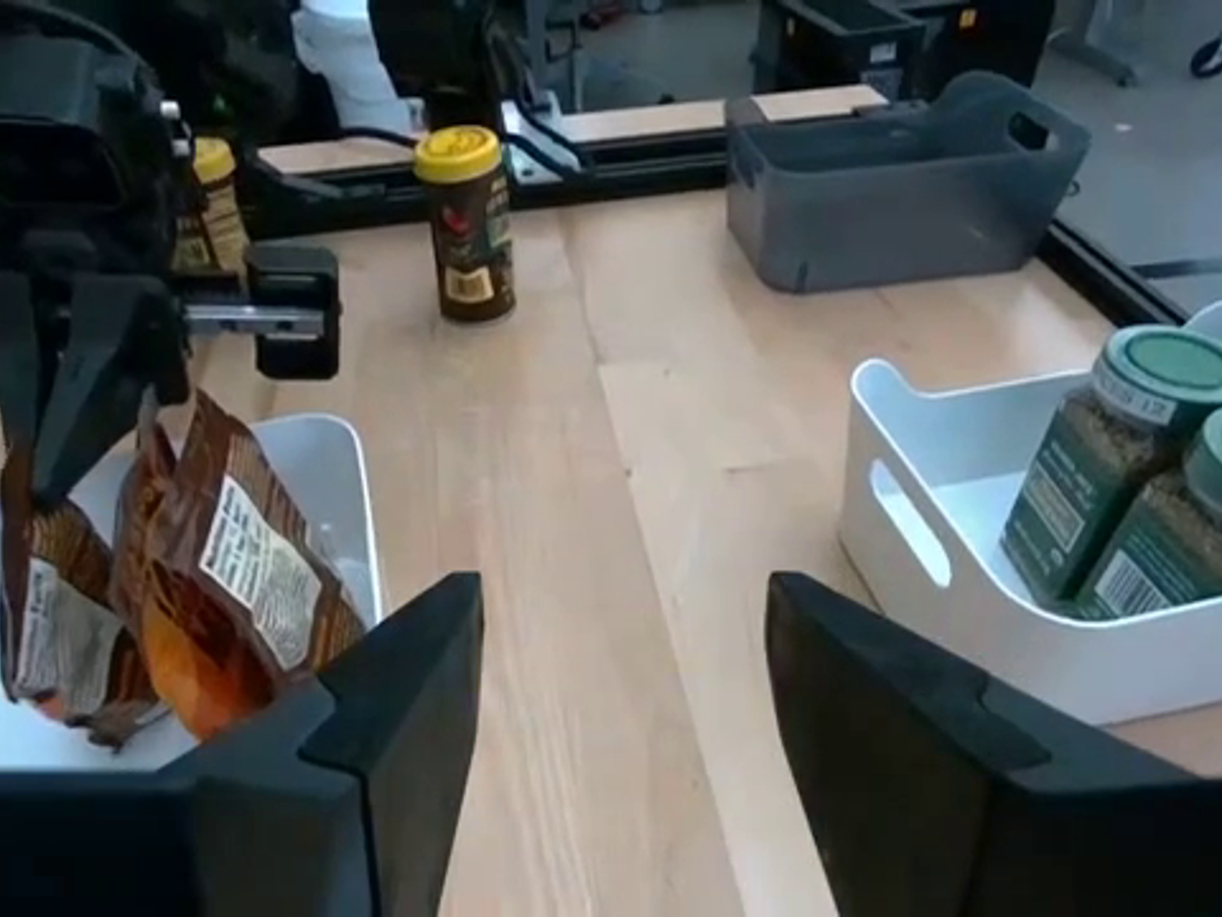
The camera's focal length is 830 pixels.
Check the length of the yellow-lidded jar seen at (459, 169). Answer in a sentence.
I'd say 11.0 centimetres.

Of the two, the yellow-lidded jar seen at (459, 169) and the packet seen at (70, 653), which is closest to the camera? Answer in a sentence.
The packet is nearer.

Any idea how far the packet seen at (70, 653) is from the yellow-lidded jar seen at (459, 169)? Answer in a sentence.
It's about 30.6 centimetres.

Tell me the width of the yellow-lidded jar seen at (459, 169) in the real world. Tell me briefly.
4.6 centimetres

